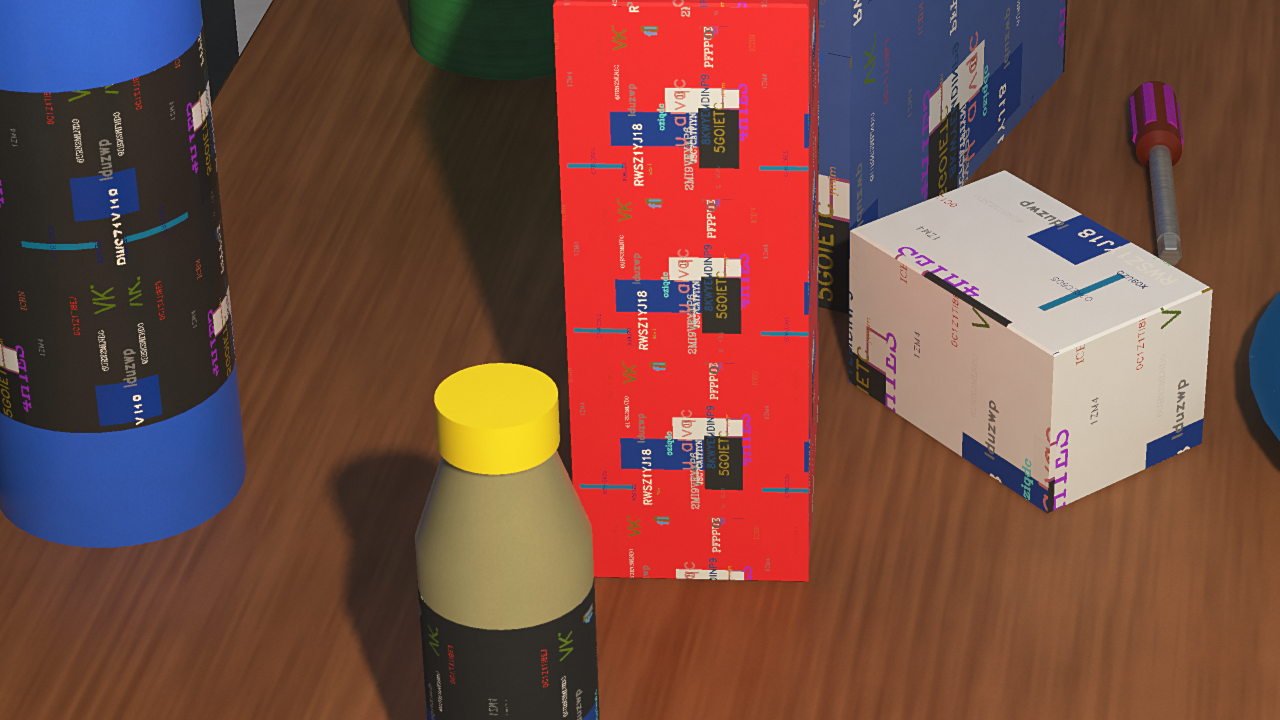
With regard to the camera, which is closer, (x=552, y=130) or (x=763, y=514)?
(x=763, y=514)

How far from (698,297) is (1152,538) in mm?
163

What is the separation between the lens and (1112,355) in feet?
3.393

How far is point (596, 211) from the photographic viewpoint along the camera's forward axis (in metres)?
0.962

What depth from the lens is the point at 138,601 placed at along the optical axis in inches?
40.20

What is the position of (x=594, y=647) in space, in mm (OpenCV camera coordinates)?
(-11, 72, 894)

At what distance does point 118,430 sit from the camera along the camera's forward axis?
1024mm

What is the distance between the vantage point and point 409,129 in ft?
4.153

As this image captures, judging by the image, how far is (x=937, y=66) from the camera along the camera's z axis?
1171 mm

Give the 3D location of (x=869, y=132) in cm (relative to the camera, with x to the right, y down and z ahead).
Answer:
(7.3, -7.2, 112.8)

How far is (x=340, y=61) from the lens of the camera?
1.313 metres

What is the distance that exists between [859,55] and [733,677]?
8.82 inches

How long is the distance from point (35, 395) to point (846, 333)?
26.8 cm

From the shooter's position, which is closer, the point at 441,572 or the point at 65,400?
the point at 441,572

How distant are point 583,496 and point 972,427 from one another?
0.423ft

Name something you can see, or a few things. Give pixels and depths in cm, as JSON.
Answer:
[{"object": "bottle", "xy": [505, 558], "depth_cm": 86.1}]

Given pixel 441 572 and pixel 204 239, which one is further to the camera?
pixel 204 239

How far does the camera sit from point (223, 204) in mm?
1222
